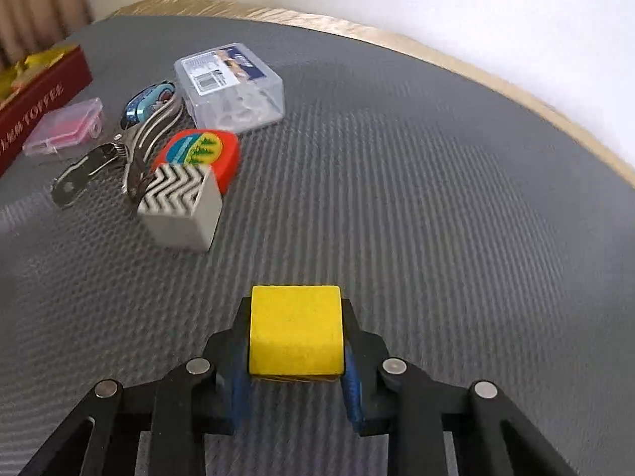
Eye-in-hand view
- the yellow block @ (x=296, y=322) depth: 0.098 m.
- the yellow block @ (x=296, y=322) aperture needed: 0.030 m.
